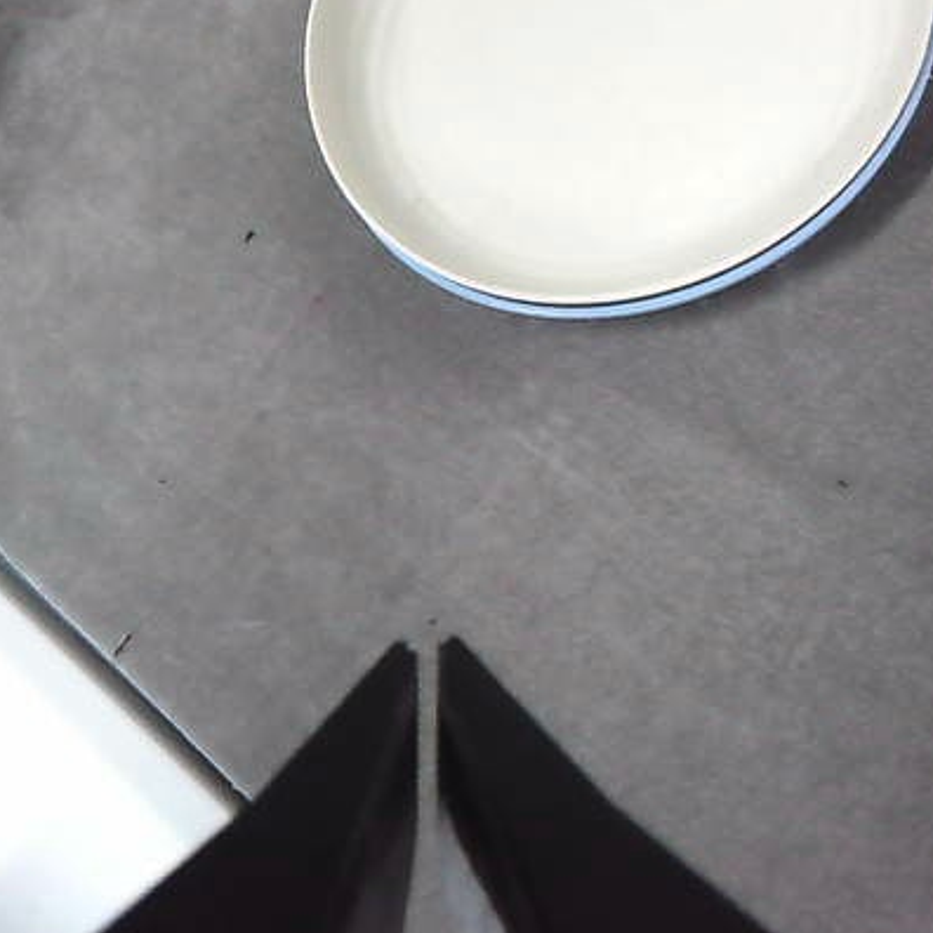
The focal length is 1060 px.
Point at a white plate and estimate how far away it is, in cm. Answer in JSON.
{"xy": [620, 69], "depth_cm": 36.7}
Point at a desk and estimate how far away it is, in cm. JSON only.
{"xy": [710, 613], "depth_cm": 31.1}
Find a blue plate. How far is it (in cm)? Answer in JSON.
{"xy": [665, 300], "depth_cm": 32.4}
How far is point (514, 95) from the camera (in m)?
0.38
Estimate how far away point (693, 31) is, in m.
0.36
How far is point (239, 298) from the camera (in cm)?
40.0
